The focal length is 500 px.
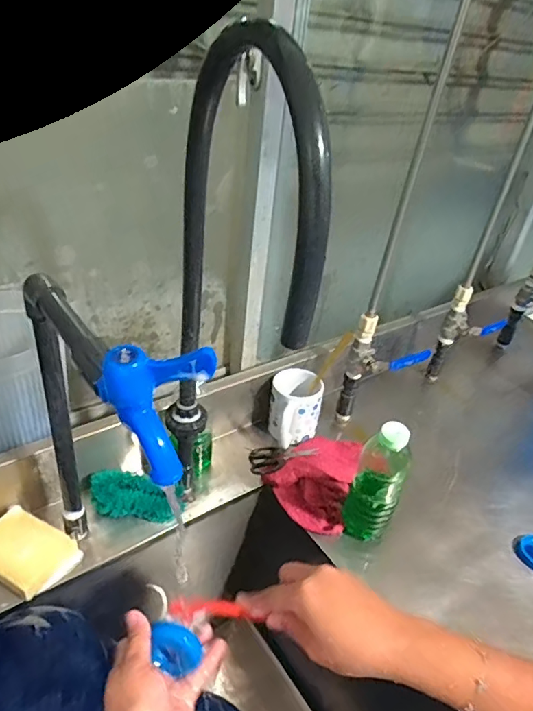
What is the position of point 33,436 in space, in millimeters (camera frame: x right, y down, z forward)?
(-293, 102, 620)

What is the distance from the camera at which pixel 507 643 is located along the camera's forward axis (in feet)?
1.976

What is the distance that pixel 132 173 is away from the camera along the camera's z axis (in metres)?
0.661

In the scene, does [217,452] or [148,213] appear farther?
[217,452]

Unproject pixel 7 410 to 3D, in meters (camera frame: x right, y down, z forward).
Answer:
(-0.302, 0.064, 0.576)

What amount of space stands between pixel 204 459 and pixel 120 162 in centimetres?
42.0

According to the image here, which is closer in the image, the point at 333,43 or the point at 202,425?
the point at 202,425

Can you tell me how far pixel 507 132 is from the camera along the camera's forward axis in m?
1.257

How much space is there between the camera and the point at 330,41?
3.126 ft

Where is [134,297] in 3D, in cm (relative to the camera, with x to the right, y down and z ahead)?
(-19.8, -8.6, 74.8)

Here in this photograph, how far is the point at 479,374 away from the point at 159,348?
63.6cm

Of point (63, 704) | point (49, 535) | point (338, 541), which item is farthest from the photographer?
point (338, 541)

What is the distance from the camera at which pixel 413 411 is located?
98.1cm

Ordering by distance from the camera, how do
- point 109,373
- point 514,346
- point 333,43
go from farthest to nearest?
point 514,346, point 333,43, point 109,373

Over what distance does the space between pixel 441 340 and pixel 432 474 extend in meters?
0.294

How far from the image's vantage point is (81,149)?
617 millimetres

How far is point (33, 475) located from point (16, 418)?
8.1cm

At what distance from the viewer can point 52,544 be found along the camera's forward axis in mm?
586

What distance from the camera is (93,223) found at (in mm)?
661

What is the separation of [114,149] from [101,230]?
0.102 m

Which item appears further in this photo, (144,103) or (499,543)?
(499,543)

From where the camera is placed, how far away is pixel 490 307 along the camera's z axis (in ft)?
3.895

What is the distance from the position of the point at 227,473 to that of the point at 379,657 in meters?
0.417
